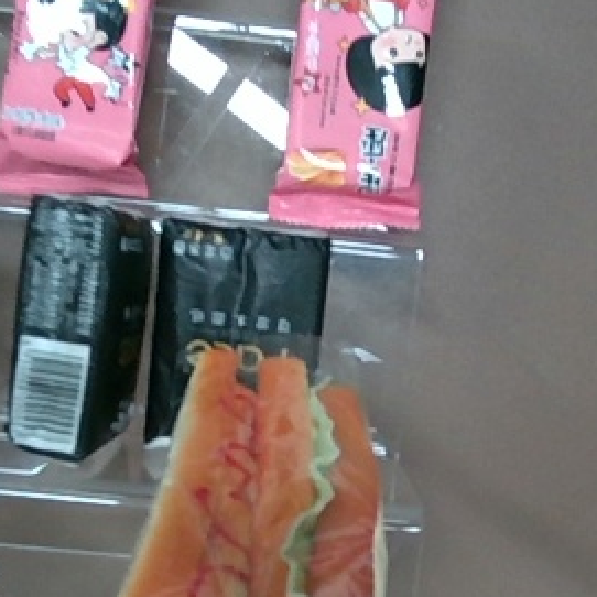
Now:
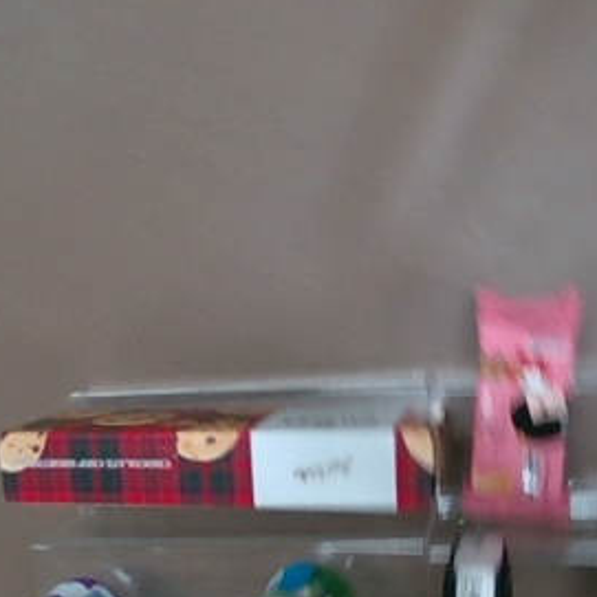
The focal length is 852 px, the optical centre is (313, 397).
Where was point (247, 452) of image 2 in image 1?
out of view
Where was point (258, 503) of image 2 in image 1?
out of view
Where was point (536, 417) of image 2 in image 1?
out of view
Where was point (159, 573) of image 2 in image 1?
out of view
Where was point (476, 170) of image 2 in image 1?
out of view
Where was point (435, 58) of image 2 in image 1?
out of view
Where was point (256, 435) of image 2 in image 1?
out of view
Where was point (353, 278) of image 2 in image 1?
out of view
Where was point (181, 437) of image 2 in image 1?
out of view
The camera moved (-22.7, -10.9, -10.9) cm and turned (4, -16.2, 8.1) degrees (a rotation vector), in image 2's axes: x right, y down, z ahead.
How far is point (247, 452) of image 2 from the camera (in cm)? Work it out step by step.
In image 1: out of view, so can't triangulate
Depth ≈ 43.3 cm
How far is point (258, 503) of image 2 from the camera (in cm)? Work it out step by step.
In image 1: out of view, so can't triangulate
Depth ≈ 43.4 cm
